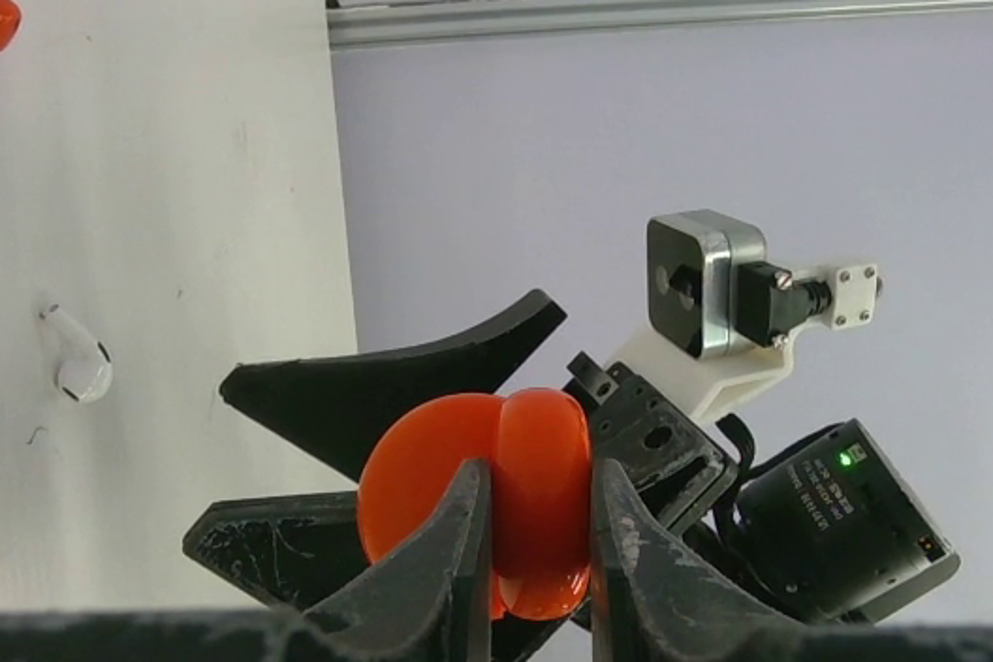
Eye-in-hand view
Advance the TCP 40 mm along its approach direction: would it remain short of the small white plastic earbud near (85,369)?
yes
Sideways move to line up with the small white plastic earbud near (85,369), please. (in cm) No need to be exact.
Just about 15 cm to the left.
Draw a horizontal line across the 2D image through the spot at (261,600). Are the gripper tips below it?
No.
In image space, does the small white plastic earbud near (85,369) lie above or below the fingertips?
The small white plastic earbud near (85,369) appears above the fingertips in the frame.
